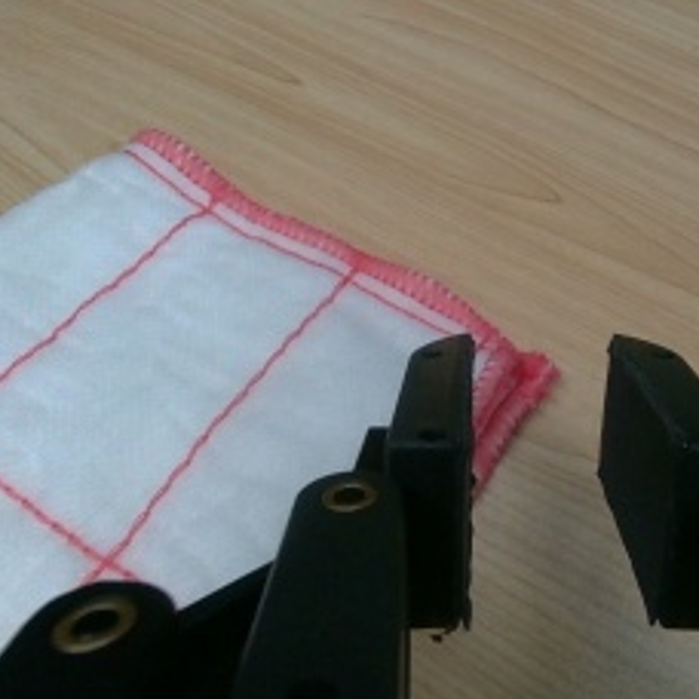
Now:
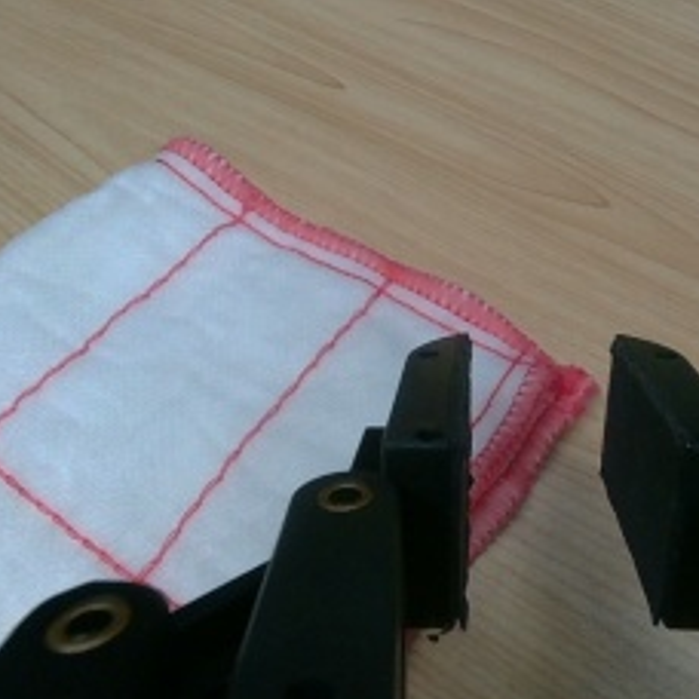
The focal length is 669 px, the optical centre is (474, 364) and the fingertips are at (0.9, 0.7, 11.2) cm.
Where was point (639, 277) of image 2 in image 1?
[591, 270]
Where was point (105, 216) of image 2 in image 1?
[73, 206]
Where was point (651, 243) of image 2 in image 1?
[603, 238]
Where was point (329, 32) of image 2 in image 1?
[292, 26]
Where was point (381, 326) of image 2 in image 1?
[348, 314]
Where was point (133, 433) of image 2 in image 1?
[102, 419]
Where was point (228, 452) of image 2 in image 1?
[196, 437]
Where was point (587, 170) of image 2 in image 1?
[542, 166]
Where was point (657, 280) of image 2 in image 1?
[608, 273]
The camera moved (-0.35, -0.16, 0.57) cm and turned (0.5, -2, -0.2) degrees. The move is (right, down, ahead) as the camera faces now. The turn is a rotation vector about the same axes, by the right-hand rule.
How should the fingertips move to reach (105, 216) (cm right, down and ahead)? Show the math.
Same point in image 1: (73, 206)
Lens distortion: small
With the camera's turn undone = (73, 206) rotated by (-0.5, 2, 0.2) degrees = (105, 214)
Shift in y = 214 - 216 = -2 px, too small to triangulate
Depth ~ 18.2 cm
Right of the camera = (x - centre x) * depth / focal length = (105 - 474) * 18.2 / 669 = -10.0 cm
Down from the camera = (y - centre y) * depth / focal length = (216 - 364) * 18.2 / 669 = -4.0 cm
Offset = (right, down, depth) - fingertips = (-10.0, -4.0, 18.2) - (0.9, 0.7, 11.2) = (-10.9, -4.7, 7.0) cm
Between the fingers? no
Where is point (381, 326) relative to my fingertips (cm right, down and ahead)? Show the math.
Same point in image 1: (348, 314)
Lens distortion: small
With the camera's turn undone = (348, 314) rotated by (-0.5, 2, 0.2) degrees = (372, 320)
Shift in x = 372 - 381 = -9 px, too small to triangulate
Depth ~ 16.8 cm
Right of the camera = (x - centre x) * depth / focal length = (381 - 474) * 16.8 / 669 = -2.3 cm
Down from the camera = (y - centre y) * depth / focal length = (326 - 364) * 16.8 / 669 = -1.0 cm
Offset = (right, down, depth) - fingertips = (-2.3, -1.0, 16.8) - (0.9, 0.7, 11.2) = (-3.2, -1.7, 5.6) cm
Between the fingers? no
